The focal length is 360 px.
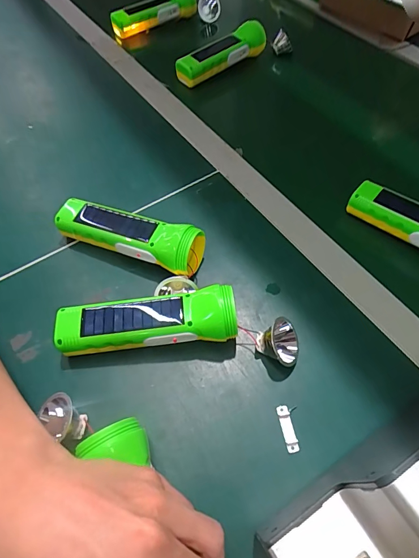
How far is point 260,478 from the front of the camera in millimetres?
285

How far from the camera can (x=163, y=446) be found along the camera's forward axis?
0.972ft

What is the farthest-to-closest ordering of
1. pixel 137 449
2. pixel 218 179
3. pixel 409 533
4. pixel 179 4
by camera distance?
pixel 179 4 → pixel 218 179 → pixel 137 449 → pixel 409 533

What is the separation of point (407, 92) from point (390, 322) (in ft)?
2.826

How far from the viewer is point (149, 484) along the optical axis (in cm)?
22.4

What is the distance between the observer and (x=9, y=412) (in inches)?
9.65

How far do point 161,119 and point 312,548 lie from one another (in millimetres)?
549

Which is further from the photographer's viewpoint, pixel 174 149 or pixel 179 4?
pixel 179 4

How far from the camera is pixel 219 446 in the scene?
0.298 m

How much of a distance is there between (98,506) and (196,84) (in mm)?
593

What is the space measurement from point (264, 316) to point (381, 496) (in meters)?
0.185

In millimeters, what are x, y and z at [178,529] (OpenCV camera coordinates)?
(-19, 151, 213)

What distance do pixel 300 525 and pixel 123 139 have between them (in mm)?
534

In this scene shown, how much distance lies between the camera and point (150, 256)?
1.195 ft

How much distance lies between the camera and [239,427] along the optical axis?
1.001 ft

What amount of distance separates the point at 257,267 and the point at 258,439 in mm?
173

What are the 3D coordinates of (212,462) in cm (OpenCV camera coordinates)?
(0.3, 15.1, 29.2)

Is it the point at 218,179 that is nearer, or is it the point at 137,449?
the point at 137,449

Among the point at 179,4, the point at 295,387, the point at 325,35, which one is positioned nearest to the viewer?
the point at 295,387

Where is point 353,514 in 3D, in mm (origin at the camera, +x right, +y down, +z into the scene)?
(83, 136, 205)

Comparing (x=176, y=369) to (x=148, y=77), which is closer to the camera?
(x=176, y=369)

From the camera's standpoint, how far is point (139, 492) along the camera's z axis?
0.706ft

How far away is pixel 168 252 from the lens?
0.357 metres
